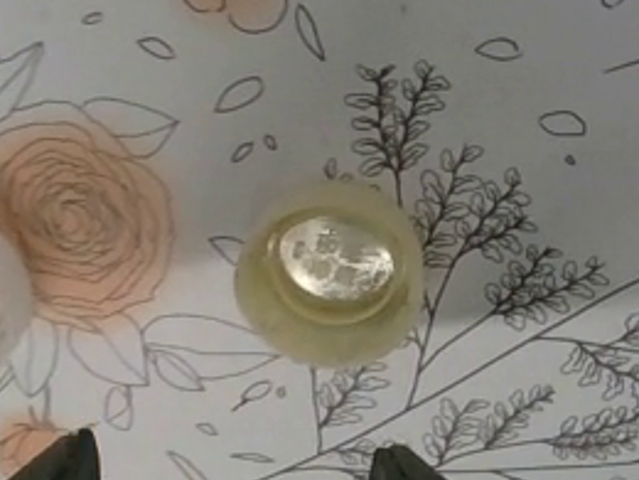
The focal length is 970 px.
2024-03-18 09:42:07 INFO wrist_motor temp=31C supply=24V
- From the camera, how far is the point seen at (330, 269)? Use a full sentence.
- The distance from the camera to the point seen at (330, 269) is 159 millimeters.
- Estimate the real-world distance between the point seen at (330, 269) and pixel (350, 350). Use a full sentence.
- The distance separating the point seen at (330, 269) and pixel (350, 350) is roughly 14 millimeters.
- Looking at this photo, what's the depth of pixel (450, 94)? Tell me briefly.
- In camera coordinates, pixel (450, 94) has a depth of 152 millimeters.
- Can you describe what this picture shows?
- A round, pale yellowish object with a shiny oval center sits on a white surface printed with orange flowers and dark leafy sprigs, with two dark gripper tips at the bottom edge and part of a whitish object at the left.
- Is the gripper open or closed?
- Open
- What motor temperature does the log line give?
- 31 °C
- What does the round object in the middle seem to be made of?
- Translucent plastic or something similar
